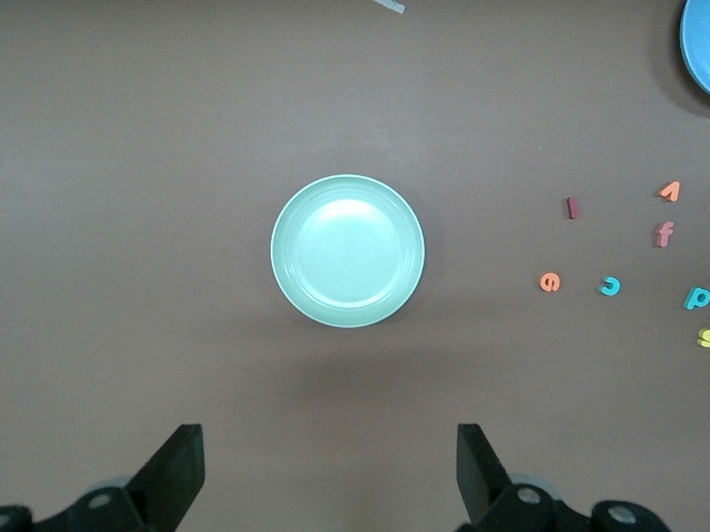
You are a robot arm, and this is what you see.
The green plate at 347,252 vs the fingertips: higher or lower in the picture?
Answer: higher
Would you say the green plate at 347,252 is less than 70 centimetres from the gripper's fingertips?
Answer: yes
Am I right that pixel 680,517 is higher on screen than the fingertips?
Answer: no
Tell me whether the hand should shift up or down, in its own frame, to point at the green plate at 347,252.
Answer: up
